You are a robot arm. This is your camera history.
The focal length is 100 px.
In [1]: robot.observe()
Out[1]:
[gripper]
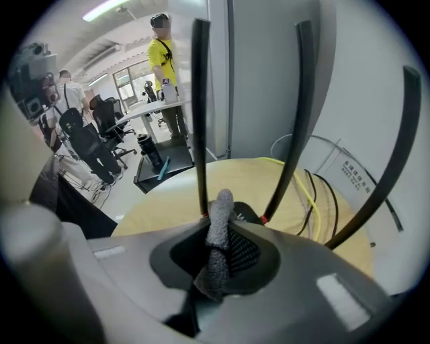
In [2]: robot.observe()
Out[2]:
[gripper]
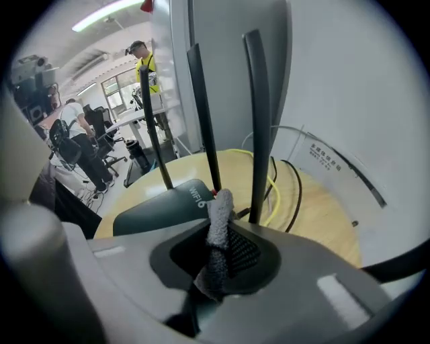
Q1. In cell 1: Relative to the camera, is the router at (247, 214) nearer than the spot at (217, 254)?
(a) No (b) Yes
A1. a

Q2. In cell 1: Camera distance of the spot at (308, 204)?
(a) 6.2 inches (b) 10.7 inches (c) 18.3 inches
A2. a

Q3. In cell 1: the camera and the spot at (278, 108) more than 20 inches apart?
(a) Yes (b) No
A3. b

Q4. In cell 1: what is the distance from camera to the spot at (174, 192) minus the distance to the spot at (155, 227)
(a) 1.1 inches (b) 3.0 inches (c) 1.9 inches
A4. c

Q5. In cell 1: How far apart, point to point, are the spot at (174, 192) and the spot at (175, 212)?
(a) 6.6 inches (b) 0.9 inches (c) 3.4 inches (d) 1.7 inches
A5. d

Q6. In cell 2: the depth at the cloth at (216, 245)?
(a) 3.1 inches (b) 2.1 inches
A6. a

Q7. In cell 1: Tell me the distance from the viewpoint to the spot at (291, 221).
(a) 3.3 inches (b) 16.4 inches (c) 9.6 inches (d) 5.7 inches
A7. d

